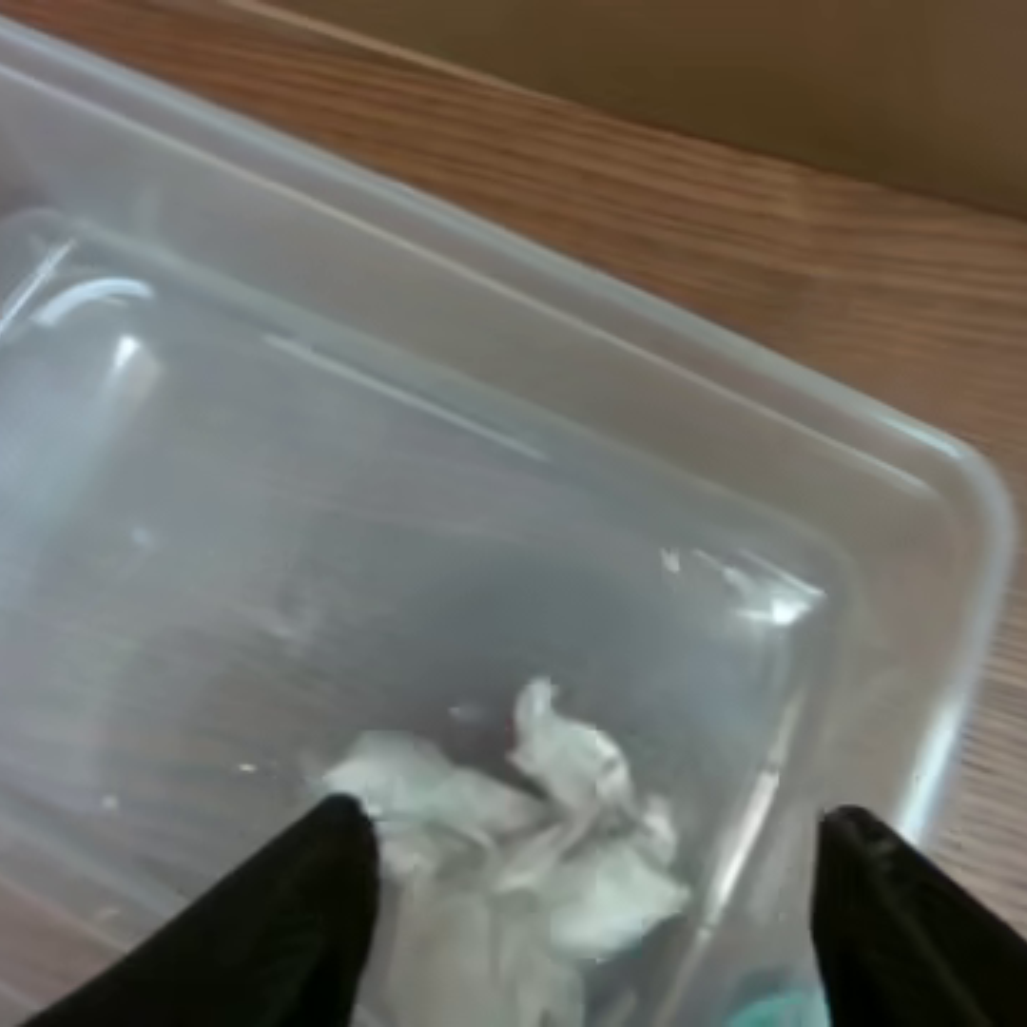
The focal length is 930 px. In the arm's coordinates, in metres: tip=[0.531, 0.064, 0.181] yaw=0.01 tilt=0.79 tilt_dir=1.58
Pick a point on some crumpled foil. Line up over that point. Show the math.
Crumpled foil: at (514, 814)
Where the gripper would land: (593, 837)
Gap right in the image ≈ -0.022 m
Gap up in the image ≈ 0.006 m
Image right, in the arm's axes = (cos(yaw), sin(yaw)) = (cos(0.01), sin(0.01)) = (1.000, 0.010)
Image up, in the arm's axes = (-sin(yaw), cos(yaw)) = (-0.010, 1.000)
Move = gap right · image right + gap up · image up = -0.022 · (1.000, 0.010) + 0.006 · (-0.010, 1.000) = (-0.022, 0.006) m
New position = tip + move = (0.531, 0.064) + (-0.022, 0.006) = (0.509, 0.070) m
Length of the move = √((-0.022)² + 0.006²) = 0.023 m
Lined up before moving (within 0.02 m)? 0.023 ≥ 0.02, so no
